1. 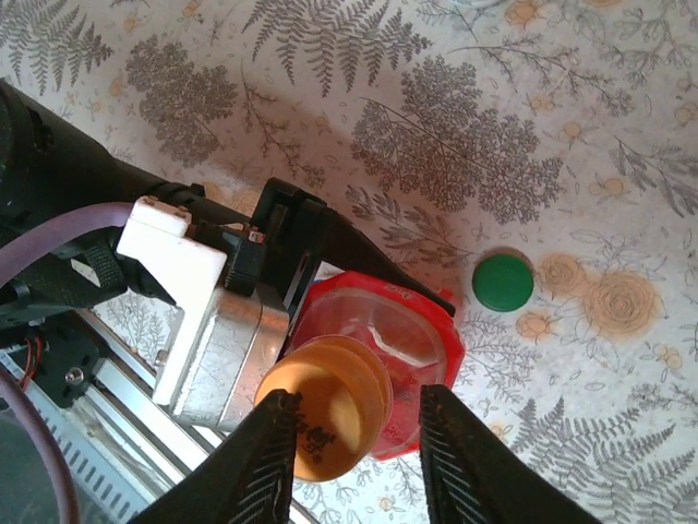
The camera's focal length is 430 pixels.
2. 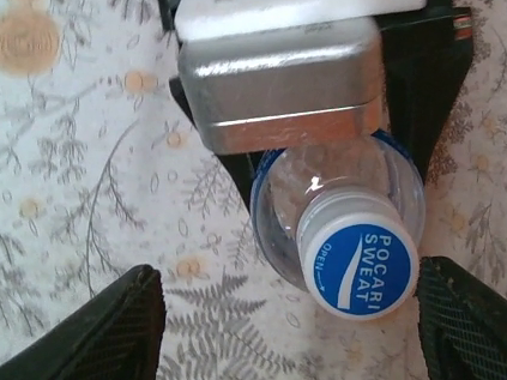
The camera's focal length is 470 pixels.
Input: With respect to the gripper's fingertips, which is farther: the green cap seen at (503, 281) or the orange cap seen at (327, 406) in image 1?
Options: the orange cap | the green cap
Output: the green cap
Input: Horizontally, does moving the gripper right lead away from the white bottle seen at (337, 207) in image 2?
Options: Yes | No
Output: No
